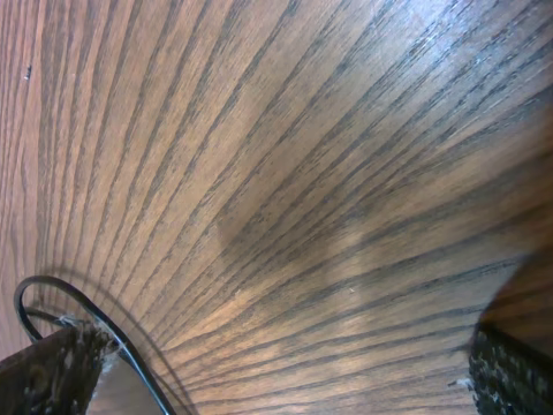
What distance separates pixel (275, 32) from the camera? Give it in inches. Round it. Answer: It's roughly 4 inches from the lens.
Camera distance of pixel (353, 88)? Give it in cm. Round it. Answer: 9 centimeters, roughly.
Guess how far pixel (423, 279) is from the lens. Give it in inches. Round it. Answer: Roughly 4 inches from the viewpoint.
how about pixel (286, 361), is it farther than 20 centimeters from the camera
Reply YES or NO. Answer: NO.
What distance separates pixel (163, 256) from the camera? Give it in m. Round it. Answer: It's about 0.16 meters away.
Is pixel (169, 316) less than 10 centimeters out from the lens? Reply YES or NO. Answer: NO.
